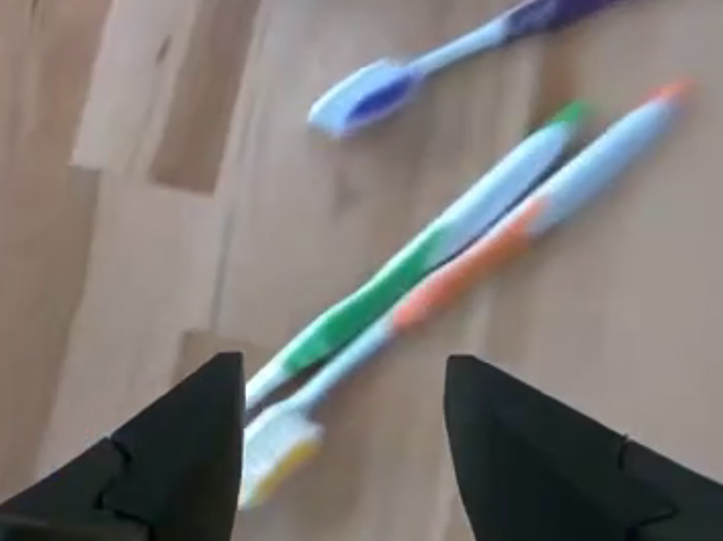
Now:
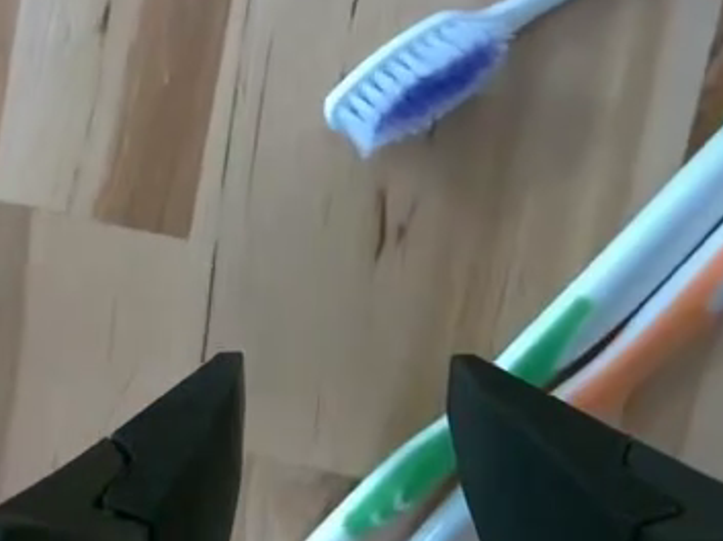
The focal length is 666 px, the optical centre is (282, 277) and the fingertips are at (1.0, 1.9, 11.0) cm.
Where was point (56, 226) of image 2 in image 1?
[119, 184]
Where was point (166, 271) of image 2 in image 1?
[197, 218]
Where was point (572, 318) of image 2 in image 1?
[438, 235]
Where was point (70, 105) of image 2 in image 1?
[135, 103]
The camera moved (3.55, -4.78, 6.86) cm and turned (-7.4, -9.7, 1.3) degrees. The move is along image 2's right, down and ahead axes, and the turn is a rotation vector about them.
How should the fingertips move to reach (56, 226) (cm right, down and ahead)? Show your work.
Same point in image 1: (119, 184)
Lens distortion: small
Without the rotation = (119, 184) rotated by (7.4, 9.7, -1.3) degrees = (229, 100)
Disparity in x = 229 - 56 = 173 px
Pixels from centre = 229 - 282 = -53 px
Depth = (focal length * move right - pixels from centre * move ahead) / disparity = (666 * 3.55 - (-53) * 6.86) / 173 = (2364.3 - (-363.58)) / 173 = 2727.88 / 173 = 15.8 cm
Right of the camera = (x - centre x) * depth / focal length = (56 - 282) * 15.8 / 666 = -5.4 cm
Down from the camera = (y - centre y) * depth / focal length = (226 - 277) * 15.8 / 666 = -1.2 cm
Offset = (right, down, depth) - fingertips = (-5.4, -1.2, 15.8) - (1.0, 1.9, 11.0) = (-6.4, -3.1, 4.8) cm
Would closing now pinch that exact spot? no
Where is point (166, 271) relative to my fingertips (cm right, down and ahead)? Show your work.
Same point in image 1: (197, 218)
Lens distortion: small
Without the rotation = (197, 218) rotated by (7.4, 9.7, -1.3) degrees = (307, 131)
Disparity in x = 307 - 166 = 141 px
Pixels from centre = 307 - 282 = 25 px
Depth = (focal length * move right - pixels from centre * move ahead) / disparity = (666 * 3.55 - 25 * 6.86) / 141 = (2364.3 - 171.5) / 141 = 2192.8 / 141 = 15.6 cm
Right of the camera = (x - centre x) * depth / focal length = (166 - 282) * 15.6 / 666 = -2.7 cm
Down from the camera = (y - centre y) * depth / focal length = (271 - 277) * 15.6 / 666 = -0.1 cm
Offset = (right, down, depth) - fingertips = (-2.7, -0.1, 15.6) - (1.0, 1.9, 11.0) = (-3.7, -2.0, 4.6) cm
Would closing now pinch that exact spot? no
